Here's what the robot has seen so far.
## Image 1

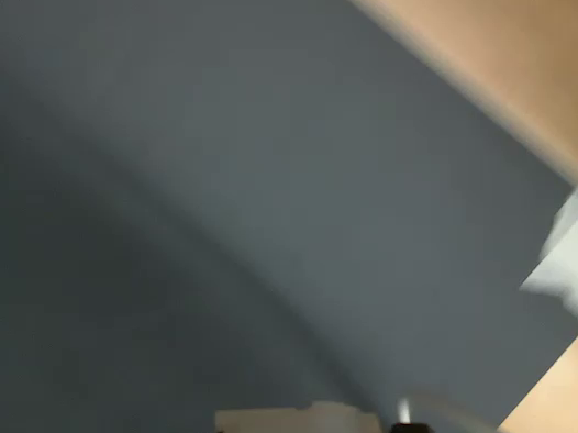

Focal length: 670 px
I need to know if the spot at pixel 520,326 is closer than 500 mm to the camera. Yes
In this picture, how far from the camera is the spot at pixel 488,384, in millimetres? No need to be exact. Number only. 295
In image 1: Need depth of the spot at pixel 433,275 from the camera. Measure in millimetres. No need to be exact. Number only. 286
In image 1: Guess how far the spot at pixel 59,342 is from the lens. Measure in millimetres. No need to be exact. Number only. 272
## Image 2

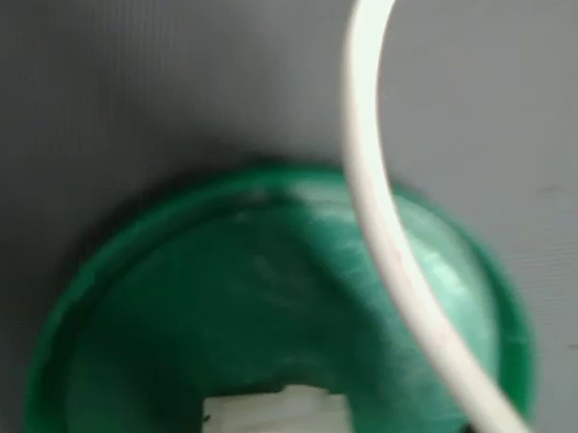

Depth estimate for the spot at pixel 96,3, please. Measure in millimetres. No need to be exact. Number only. 106
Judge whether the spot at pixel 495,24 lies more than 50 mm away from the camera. Yes
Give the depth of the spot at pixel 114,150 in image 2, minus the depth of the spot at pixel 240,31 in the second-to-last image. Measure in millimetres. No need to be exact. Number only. -155
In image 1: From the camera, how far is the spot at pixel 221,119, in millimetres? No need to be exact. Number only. 270
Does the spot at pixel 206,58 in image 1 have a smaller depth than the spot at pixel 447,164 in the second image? No
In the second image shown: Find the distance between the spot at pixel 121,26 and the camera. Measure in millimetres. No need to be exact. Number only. 109
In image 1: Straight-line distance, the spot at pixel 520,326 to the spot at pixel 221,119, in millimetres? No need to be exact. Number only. 156
